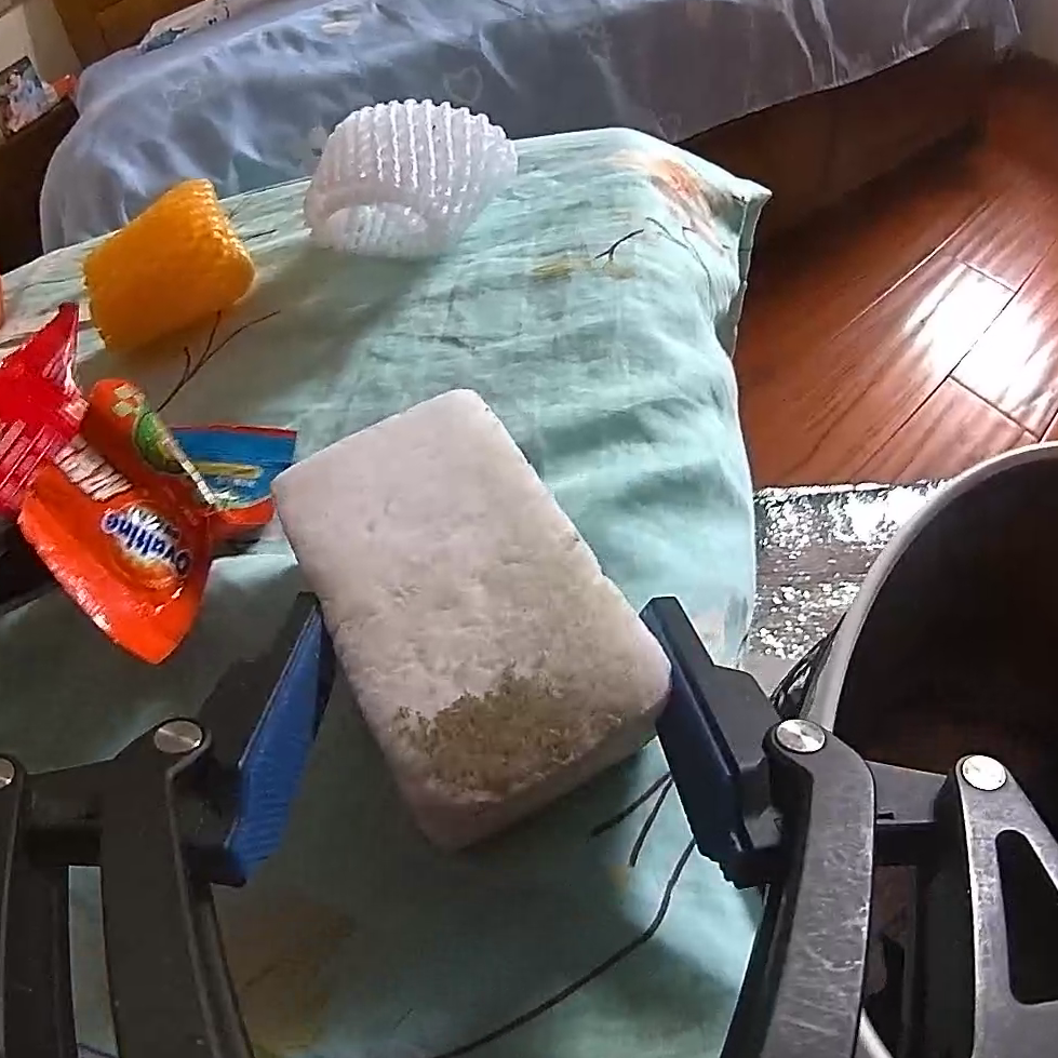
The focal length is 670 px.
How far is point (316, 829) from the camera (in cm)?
11.7
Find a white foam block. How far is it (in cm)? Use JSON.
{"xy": [500, 672], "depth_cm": 9.5}
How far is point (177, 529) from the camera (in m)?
0.156
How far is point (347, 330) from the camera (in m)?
0.237
